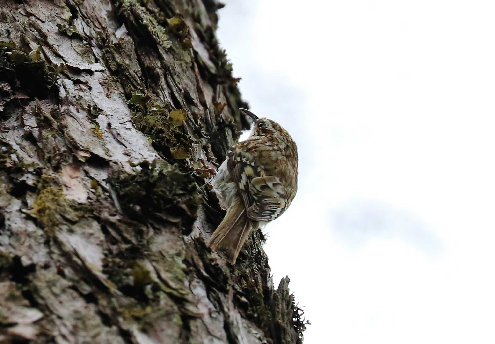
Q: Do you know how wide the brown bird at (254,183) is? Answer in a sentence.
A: A gripper closing on the brown bird at (254,183) needs an opening of about 58 mm.
